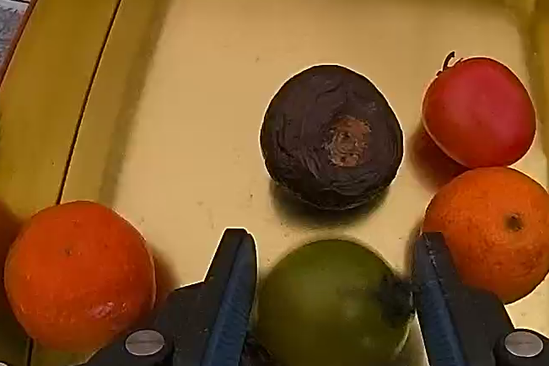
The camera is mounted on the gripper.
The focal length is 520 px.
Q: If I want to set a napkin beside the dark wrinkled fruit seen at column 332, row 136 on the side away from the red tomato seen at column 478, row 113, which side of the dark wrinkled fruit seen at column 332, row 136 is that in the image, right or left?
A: Left.
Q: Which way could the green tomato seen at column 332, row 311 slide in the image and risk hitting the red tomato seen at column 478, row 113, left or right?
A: Right.
